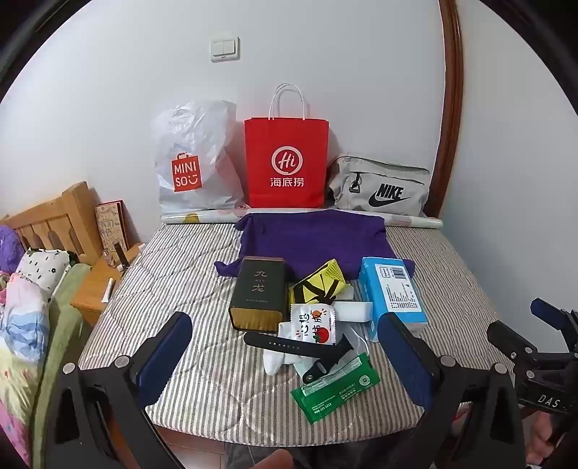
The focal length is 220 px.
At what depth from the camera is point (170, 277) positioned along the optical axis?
42.9 centimetres

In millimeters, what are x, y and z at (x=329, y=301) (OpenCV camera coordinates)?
(65, 76, 318)

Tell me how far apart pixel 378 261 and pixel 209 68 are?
717mm

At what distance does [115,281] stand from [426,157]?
49.32 inches

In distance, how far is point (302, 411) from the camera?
23.8cm

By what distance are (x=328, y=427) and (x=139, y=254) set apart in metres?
0.559

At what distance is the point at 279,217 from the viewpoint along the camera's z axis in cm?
57.8

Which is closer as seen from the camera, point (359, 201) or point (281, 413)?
point (281, 413)

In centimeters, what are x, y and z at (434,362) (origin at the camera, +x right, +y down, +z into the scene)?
(5.5, 4.1, 6.0)

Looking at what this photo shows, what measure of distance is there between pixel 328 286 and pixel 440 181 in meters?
0.741

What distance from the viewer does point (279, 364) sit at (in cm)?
27.1

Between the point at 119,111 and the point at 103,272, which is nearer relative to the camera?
the point at 119,111

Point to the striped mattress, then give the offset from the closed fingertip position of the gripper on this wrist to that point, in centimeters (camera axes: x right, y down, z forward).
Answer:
[180,288], offset (-21.1, 4.3, 27.6)

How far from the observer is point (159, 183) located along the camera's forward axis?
0.547 m

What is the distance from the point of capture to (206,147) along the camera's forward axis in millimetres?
503

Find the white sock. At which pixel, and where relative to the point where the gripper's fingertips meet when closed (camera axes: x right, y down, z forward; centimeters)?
[276, 355], offset (-1.2, 10.7, 14.6)

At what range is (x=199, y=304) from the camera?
382mm

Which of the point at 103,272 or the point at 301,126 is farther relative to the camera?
the point at 103,272

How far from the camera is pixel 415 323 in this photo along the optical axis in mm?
285
